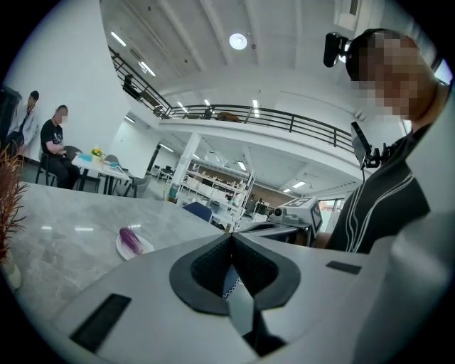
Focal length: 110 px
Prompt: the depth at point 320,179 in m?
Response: ~3.24 metres.

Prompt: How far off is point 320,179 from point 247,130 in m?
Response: ~3.16 metres.

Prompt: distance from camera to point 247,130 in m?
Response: ~2.66 metres.

